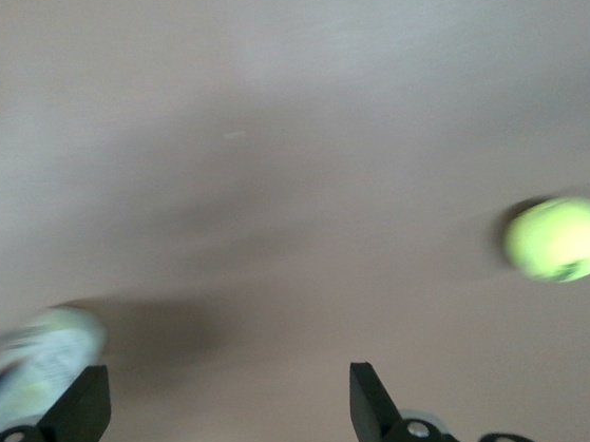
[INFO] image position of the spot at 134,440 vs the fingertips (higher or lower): lower
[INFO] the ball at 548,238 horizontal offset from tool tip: right: 23.7 centimeters
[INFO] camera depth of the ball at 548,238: 31.3 centimeters
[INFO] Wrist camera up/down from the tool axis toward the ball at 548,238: up
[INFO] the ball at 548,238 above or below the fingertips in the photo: above
